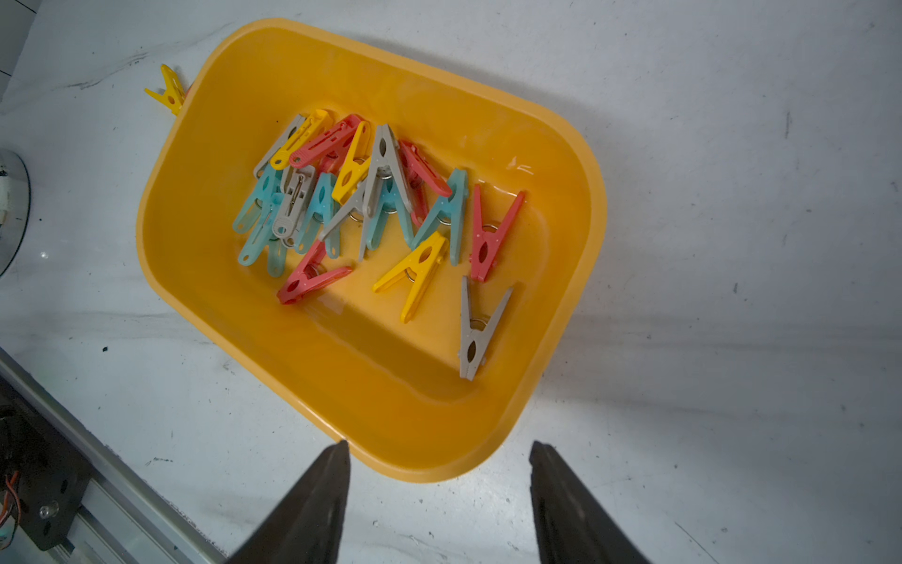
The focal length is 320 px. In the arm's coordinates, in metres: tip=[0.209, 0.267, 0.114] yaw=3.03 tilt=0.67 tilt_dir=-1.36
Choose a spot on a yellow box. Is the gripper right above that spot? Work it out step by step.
Yellow box: pixel (361, 371)
Spot straight below the gripper: (481, 404)
Offset right in the image ≈ -0.075 m
Offset up in the image ≈ 0.015 m
Image right, in the arm's axes = (cos(yaw), sin(yaw)) = (cos(3.03), sin(3.03)) = (-0.994, 0.111)
Image up, in the arm's axes = (-sin(yaw), cos(yaw)) = (-0.111, -0.994)
Move = offset right × image right + offset up × image up = -0.075 × (-0.994, 0.111) + 0.015 × (-0.111, -0.994) = (0.073, -0.023) m
Target = tip + move = (0.209, 0.267) + (0.073, -0.023) = (0.282, 0.244) m
Distance to move = √(0.073² + (-0.023)²) = 0.077 m
Lined up (within 0.02 m)? 0.077 ≥ 0.02, so no
